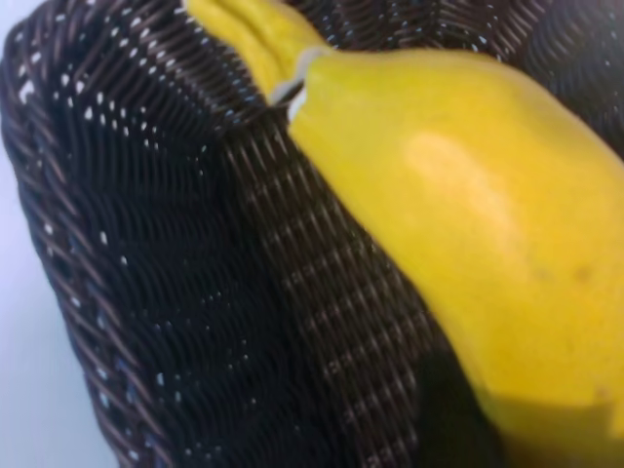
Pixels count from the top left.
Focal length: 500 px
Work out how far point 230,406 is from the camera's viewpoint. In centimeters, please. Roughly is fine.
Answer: Approximately 19 cm.
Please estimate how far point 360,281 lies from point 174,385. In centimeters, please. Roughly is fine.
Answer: I'd say 10 cm.
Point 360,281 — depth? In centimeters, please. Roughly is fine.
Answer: 24 cm, roughly.
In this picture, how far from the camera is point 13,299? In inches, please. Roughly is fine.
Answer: The camera is 10 in from point 13,299.
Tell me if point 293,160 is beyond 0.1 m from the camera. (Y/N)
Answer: Y
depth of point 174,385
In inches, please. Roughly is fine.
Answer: Roughly 7 in.
